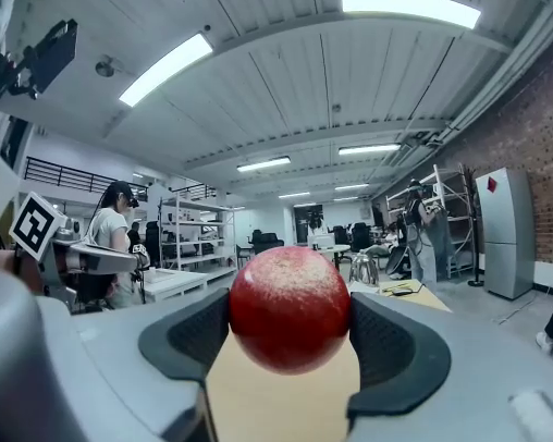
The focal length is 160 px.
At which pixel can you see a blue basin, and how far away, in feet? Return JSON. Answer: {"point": null, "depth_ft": null}
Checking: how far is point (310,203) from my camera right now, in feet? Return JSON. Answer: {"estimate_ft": 17.3}
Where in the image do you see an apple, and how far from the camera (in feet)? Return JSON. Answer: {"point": [290, 308], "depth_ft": 0.2}
